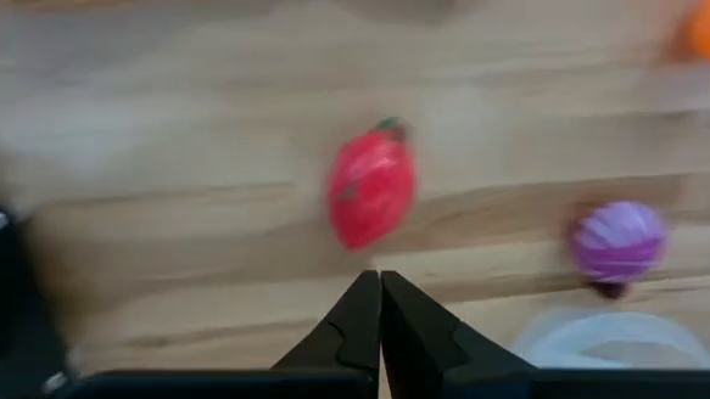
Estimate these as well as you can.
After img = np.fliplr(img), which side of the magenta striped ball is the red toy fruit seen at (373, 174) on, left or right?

right

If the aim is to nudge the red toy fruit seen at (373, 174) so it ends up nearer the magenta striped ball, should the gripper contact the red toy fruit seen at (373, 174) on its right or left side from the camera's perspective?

left

